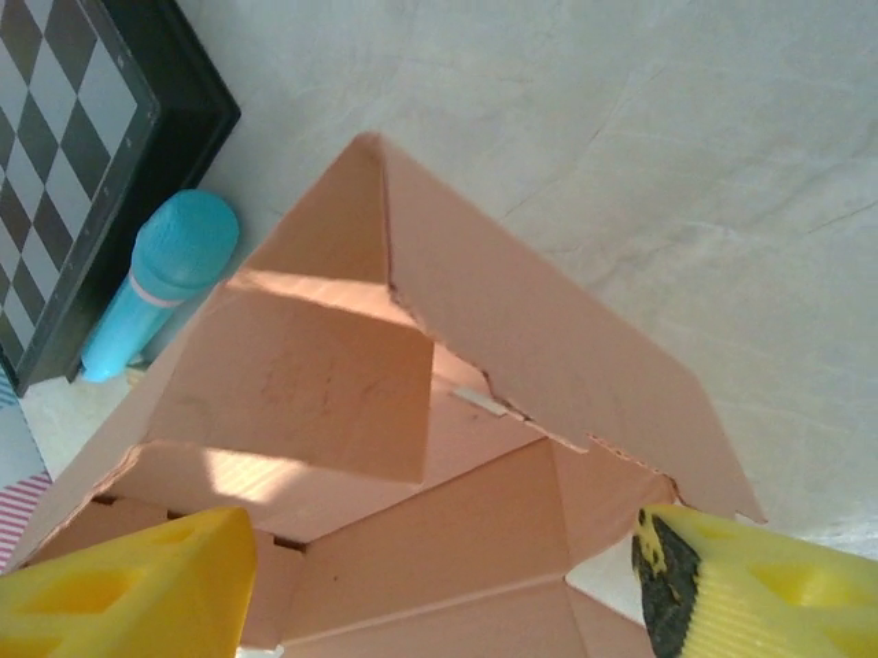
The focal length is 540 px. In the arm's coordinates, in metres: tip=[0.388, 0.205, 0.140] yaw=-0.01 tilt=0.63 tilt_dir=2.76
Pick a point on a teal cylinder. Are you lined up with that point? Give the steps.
Teal cylinder: pixel (157, 281)
Where the gripper would land, going straight down: (635, 356)
Gap right in the image ≈ -0.238 m
Gap up in the image ≈ 0.016 m
Image right, in the arm's axes = (cos(yaw), sin(yaw)) = (cos(-0.01), sin(-0.01)) = (1.000, -0.010)
Image up, in the arm's axes = (-sin(yaw), cos(yaw)) = (0.010, 1.000)
Move = gap right × image right + gap up × image up = -0.238 × (1.000, -0.010) + 0.016 × (0.010, 1.000) = (-0.238, 0.018) m
Goal = tip + move = (0.388, 0.205) + (-0.238, 0.018) = (0.150, 0.223) m
Length of the move = √((-0.238)² + 0.018²) = 0.239 m
Lined up (within 0.02 m)? 0.239 ≥ 0.02, so no
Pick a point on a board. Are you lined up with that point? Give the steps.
Board: pixel (82, 111)
Where the gripper would land, going straight down: (635, 356)
Gap right in the image ≈ -0.280 m
Gap up in the image ≈ 0.105 m
Image right, in the arm's axes = (cos(yaw), sin(yaw)) = (cos(-0.01), sin(-0.01)) = (1.000, -0.010)
Image up, in the arm's axes = (-sin(yaw), cos(yaw)) = (0.010, 1.000)
Move = gap right × image right + gap up × image up = -0.280 × (1.000, -0.010) + 0.105 × (0.010, 1.000) = (-0.279, 0.108) m
Goal = tip + move = (0.388, 0.205) + (-0.279, 0.108) = (0.109, 0.313) m
Length of the move = √((-0.279)² + 0.108²) = 0.299 m
Lined up (within 0.02 m)? 0.299 ≥ 0.02, so no
